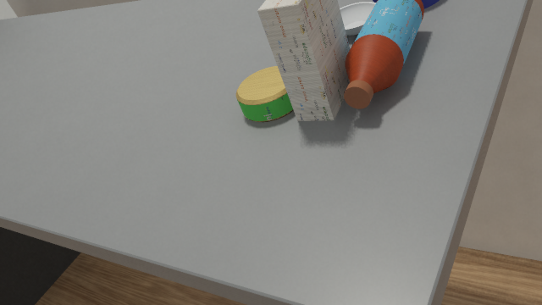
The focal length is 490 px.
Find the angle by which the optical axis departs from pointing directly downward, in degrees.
54°

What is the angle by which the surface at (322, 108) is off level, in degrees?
90°

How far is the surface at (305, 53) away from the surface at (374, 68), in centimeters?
8 cm

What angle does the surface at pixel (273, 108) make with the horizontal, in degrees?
90°

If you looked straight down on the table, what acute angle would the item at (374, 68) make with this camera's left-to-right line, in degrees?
65°

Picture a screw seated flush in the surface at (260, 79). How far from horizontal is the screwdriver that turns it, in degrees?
90°

